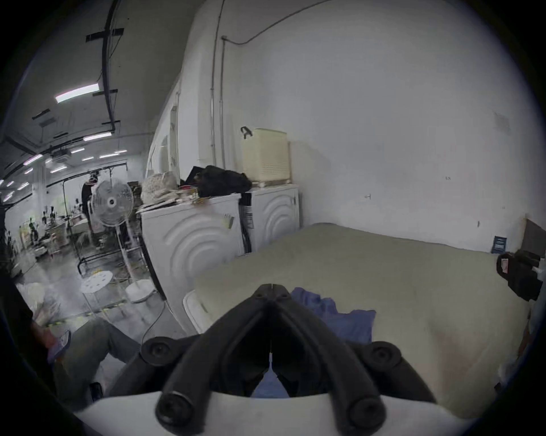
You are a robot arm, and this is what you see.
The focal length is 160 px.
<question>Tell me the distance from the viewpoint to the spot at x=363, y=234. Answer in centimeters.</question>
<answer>106.1 cm</answer>
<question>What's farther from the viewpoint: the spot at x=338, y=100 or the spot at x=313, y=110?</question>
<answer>the spot at x=313, y=110</answer>
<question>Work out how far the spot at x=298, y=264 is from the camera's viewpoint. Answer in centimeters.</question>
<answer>75.2 cm</answer>
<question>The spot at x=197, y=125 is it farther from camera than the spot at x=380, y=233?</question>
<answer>yes</answer>
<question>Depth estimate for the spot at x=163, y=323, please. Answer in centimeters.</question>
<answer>86.1 cm</answer>
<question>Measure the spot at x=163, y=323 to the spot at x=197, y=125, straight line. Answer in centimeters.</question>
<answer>187.2 cm</answer>
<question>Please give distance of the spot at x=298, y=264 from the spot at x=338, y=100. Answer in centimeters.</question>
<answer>131.3 cm</answer>
